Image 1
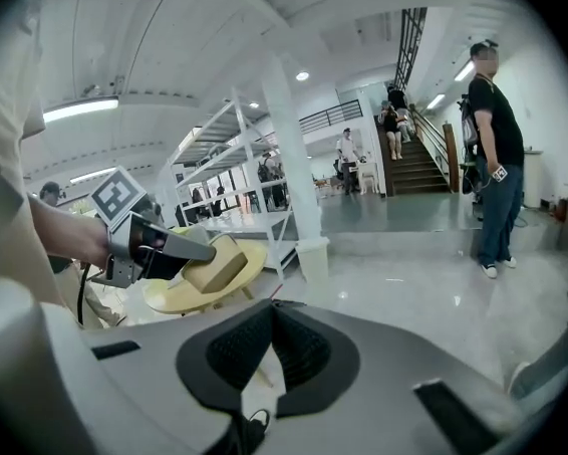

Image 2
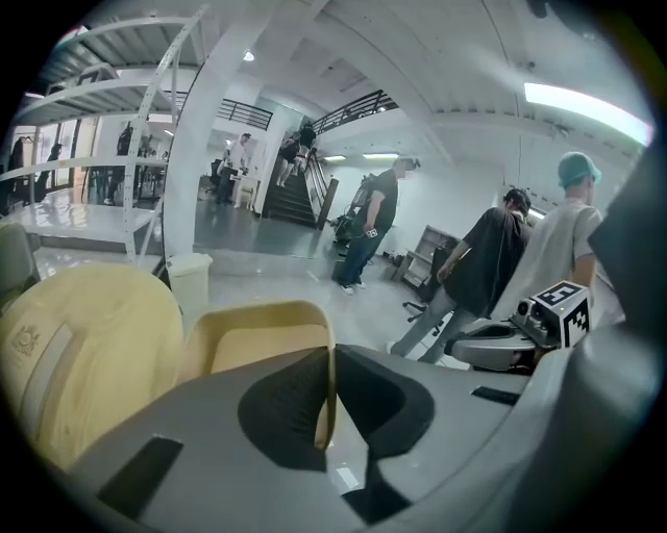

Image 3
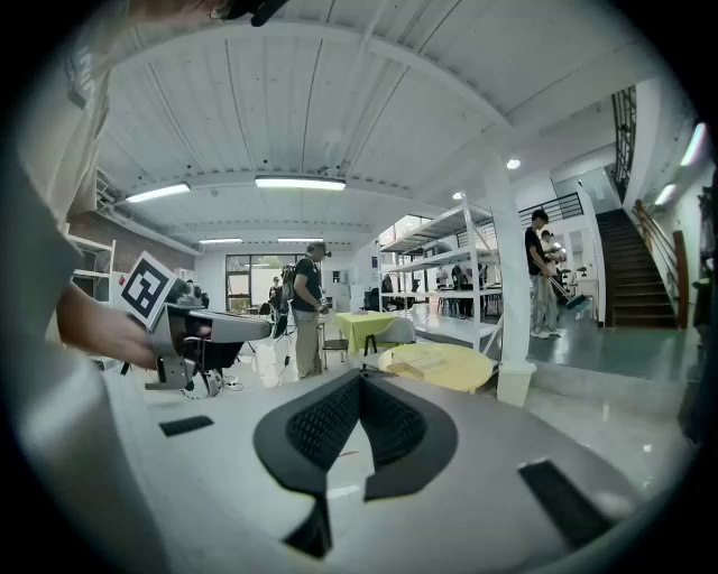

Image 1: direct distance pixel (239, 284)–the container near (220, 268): 0.29 m
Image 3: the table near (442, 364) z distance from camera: 0.75 m
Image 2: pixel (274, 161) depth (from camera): 2.61 m
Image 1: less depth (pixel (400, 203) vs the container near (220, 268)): The container near (220, 268)
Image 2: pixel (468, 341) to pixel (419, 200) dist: 3.65 m
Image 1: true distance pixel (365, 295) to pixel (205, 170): 2.25 m
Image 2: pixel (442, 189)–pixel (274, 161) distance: 3.37 m
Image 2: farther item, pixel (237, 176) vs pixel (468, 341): Pixel (237, 176)
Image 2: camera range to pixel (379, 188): 1.48 m
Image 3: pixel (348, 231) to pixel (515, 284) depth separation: 3.14 m
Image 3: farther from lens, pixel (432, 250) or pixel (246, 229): Pixel (246, 229)
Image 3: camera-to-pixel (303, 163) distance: 2.01 m
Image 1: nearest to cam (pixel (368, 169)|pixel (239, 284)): Pixel (239, 284)
